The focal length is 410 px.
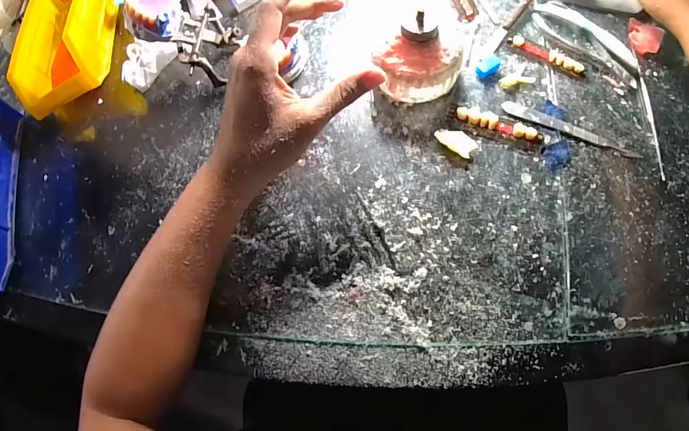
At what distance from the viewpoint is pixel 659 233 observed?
0.280 meters

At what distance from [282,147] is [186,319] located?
0.136 metres

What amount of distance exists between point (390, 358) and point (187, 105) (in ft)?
0.931

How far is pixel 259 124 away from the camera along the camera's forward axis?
24.7 centimetres

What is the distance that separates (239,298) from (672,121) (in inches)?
17.00

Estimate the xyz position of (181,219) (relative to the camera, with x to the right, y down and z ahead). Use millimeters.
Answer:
(-111, 3, 263)

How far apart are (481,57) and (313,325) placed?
0.877 ft

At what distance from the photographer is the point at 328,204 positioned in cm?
31.9

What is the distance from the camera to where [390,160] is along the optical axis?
0.323 metres

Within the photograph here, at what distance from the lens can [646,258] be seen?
27.8cm

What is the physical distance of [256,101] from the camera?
0.243m

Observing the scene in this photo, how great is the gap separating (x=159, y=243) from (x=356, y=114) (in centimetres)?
18.5

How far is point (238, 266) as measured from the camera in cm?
31.6

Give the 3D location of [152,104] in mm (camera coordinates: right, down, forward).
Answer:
(-192, -105, 363)

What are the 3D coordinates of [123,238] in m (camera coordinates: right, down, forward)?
(-0.203, 0.020, 0.335)

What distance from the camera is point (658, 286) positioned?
0.887 ft

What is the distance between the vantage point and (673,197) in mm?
286
